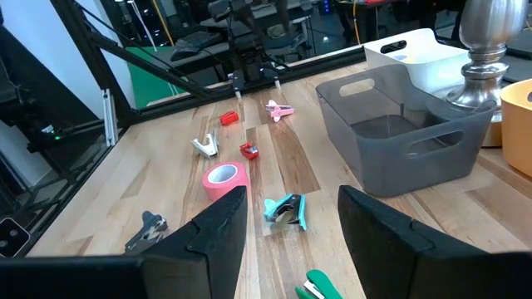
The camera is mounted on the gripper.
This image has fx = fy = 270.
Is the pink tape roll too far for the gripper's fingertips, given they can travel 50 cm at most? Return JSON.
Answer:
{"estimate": false}
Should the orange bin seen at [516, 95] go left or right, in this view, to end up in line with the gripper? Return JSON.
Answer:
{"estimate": "left"}
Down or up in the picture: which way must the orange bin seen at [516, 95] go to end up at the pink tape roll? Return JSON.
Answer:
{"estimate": "down"}
